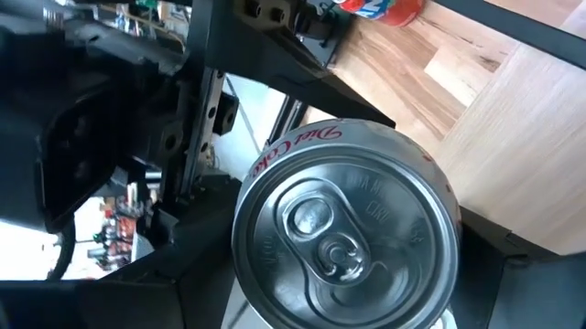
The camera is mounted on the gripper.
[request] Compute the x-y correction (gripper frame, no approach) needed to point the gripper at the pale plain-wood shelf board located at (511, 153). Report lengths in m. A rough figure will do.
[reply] It's 0.20 m right and 0.03 m down.
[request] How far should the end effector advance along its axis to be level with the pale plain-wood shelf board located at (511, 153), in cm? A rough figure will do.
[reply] 17 cm ahead.
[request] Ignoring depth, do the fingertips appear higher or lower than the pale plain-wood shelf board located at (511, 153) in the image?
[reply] In the image, the fingertips appear lower than the pale plain-wood shelf board located at (511, 153).
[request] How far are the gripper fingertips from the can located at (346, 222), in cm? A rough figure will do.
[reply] Something like 4 cm.
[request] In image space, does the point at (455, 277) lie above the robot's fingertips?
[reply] No.
